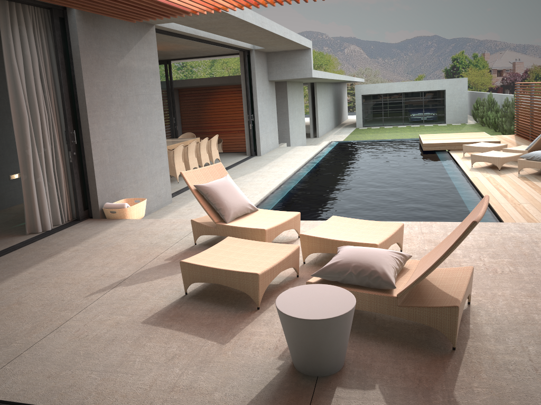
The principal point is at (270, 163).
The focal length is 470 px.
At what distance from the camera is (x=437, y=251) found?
10.8 feet

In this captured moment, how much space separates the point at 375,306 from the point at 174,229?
11.2 ft

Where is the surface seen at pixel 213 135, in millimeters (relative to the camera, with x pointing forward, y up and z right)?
(19739, 1169, -2424)

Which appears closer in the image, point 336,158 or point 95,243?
point 95,243

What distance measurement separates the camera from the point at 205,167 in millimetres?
5489

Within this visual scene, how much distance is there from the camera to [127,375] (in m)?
2.81

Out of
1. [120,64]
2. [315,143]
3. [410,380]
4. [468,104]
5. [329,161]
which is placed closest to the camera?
[410,380]

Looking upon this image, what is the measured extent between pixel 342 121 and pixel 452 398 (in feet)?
113

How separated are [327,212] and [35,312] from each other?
15.2ft

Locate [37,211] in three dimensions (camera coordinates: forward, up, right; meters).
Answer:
(6.04, -0.62, -3.02)

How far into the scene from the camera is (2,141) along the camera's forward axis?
7.73m

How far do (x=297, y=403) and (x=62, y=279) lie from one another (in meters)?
2.92

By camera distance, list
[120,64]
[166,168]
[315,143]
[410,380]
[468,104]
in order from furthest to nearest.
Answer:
[468,104] > [315,143] > [166,168] > [120,64] > [410,380]

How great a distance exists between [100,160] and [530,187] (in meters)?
7.12

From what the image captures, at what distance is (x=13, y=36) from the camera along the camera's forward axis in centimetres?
580

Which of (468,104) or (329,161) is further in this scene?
(468,104)

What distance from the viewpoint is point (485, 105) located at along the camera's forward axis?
79.9ft

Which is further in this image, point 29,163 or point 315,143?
point 315,143

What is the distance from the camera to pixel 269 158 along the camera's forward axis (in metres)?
14.0

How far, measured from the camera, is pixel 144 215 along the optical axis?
7.86m

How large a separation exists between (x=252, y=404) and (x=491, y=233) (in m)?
3.53

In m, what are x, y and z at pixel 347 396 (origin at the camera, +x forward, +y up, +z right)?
(2.49, -1.24, 0.41)

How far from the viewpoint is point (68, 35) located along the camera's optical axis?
6376 mm
